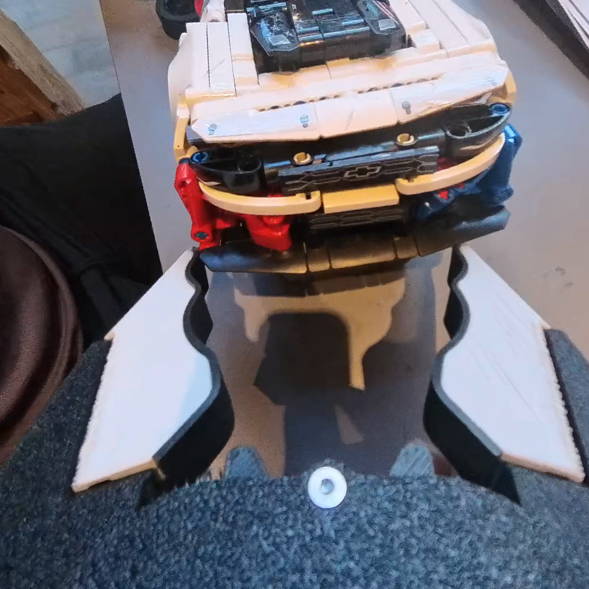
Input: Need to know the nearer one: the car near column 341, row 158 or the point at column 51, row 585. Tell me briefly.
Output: the point at column 51, row 585
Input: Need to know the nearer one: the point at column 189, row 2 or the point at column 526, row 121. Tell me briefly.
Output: the point at column 526, row 121
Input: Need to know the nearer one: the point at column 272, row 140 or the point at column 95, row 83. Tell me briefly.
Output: the point at column 272, row 140
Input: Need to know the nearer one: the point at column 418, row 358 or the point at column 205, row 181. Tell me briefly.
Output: the point at column 205, row 181
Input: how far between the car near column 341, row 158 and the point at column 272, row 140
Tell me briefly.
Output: My estimate is 2.1 cm.
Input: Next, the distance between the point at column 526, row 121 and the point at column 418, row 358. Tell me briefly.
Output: Close to 17.5 cm.
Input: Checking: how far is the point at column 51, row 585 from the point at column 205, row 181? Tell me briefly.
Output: roughly 9.4 cm
